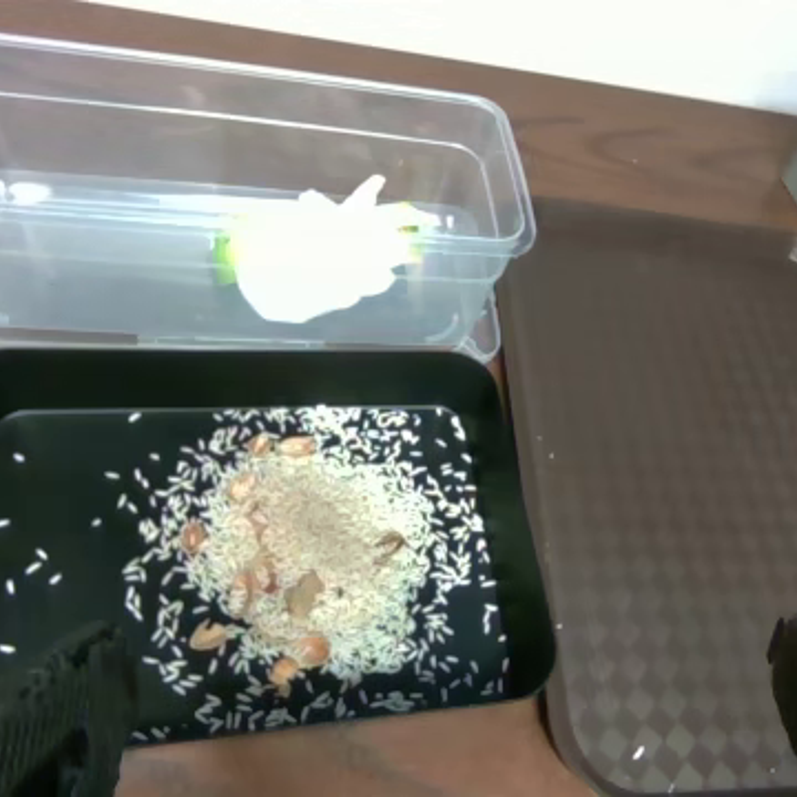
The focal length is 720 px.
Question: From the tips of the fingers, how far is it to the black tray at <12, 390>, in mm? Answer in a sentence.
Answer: The gap between the jaw tips and the black tray at <12, 390> is about 344 mm.

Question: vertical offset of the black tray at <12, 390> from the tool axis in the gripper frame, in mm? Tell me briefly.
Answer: Move the gripper 81 mm down.

